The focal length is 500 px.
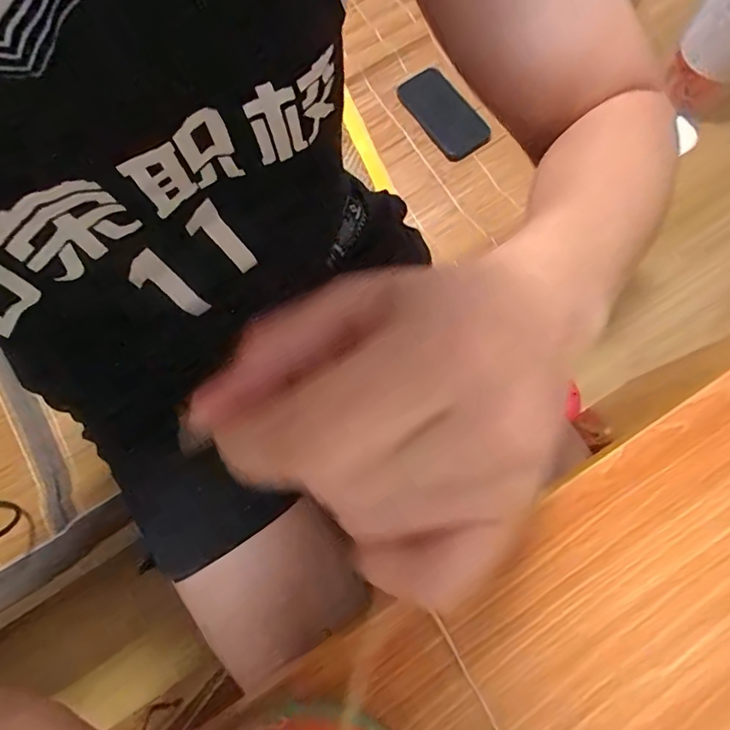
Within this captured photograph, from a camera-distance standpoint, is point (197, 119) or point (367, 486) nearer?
point (367, 486)

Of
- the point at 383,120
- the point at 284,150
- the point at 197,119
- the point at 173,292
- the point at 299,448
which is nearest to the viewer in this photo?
the point at 299,448

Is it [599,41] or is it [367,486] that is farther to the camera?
[599,41]

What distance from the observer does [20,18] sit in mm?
188

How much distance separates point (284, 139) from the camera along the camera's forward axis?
314 millimetres

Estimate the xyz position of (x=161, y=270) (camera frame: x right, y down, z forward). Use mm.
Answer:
(-150, -69, 368)

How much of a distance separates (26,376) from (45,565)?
0.222m

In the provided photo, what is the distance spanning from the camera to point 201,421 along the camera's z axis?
0.138 m

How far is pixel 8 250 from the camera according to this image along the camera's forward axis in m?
0.276

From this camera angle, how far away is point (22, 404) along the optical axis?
0.639 m

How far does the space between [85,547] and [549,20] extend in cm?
66.4

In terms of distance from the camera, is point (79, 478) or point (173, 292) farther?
point (79, 478)

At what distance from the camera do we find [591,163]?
0.995 ft

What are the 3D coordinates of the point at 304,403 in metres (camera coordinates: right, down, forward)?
(-0.014, 0.009, 0.114)

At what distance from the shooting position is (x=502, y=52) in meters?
0.308

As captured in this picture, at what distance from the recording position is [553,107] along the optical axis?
1.021 ft

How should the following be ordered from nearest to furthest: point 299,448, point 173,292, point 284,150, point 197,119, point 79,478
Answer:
point 299,448 → point 197,119 → point 284,150 → point 173,292 → point 79,478

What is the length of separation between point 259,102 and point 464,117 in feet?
1.795

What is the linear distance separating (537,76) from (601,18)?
0.136ft

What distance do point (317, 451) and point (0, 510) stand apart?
686 millimetres

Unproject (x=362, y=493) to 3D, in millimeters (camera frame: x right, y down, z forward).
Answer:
(-1, 32, 125)

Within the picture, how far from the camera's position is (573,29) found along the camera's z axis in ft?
0.940

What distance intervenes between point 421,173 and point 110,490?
1.984 feet
